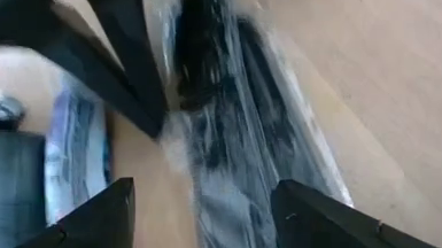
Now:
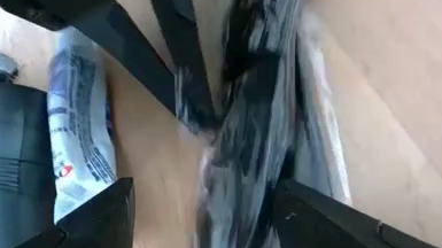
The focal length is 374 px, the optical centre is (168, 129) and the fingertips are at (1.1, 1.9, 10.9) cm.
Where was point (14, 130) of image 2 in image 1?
[13, 176]
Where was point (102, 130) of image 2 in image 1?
[98, 173]
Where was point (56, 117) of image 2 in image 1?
[52, 162]
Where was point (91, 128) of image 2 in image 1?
[86, 172]
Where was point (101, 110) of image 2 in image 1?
[98, 153]
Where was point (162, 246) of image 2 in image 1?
out of view
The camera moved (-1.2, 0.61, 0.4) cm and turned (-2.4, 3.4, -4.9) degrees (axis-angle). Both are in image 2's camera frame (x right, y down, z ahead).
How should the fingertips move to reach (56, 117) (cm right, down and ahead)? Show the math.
Match in image 1: (52, 162)
Lens distortion: small
Corrected for the turn = (52, 162) rotated by (2.4, -3.4, 4.9) degrees = (26, 136)
Shift in x = 26 - 56 = -30 px
Pixels from centre = 26 - 168 = -142 px
Depth = (focal length * move right - pixels from centre * move ahead) / shift = (374 * (-1.2) - (-142) * 0.4) / (-30) = (-448.8 - (-56.8)) / (-30) = -392 / (-30) = 13.1 cm
Right of the camera = (x - centre x) * depth / focal length = (56 - 168) * 13.1 / 374 = -3.9 cm
Down from the camera = (y - centre y) * depth / focal length = (117 - 129) * 13.1 / 374 = -0.4 cm
From the fingertips = (right, down, depth) - fingertips = (-3.9, -0.4, 13.1) - (1.1, 1.9, 10.9) = (-5.0, -2.3, 2.2) cm
Between the fingers? no
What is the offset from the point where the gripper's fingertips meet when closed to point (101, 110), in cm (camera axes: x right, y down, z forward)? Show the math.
Match in image 1: (98, 153)
Lens distortion: small
Corrected for the turn = (98, 153) rotated by (2.4, -3.4, 4.9) degrees = (74, 130)
Shift in x = 74 - 101 = -27 px
Pixels from centre = 74 - 168 = -94 px
Depth = (focal length * move right - pixels from centre * move ahead) / shift = (374 * (-1.2) - (-94) * 0.4) / (-27) = (-448.8 - (-37.6)) / (-27) = -411.2 / (-27) = 15.2 cm
Right of the camera = (x - centre x) * depth / focal length = (101 - 168) * 15.2 / 374 = -2.7 cm
Down from the camera = (y - centre y) * depth / focal length = (110 - 129) * 15.2 / 374 = -0.8 cm
From the fingertips = (right, down, depth) - fingertips = (-2.7, -0.8, 15.2) - (1.1, 1.9, 10.9) = (-3.8, -2.7, 4.3) cm
Between the fingers? no
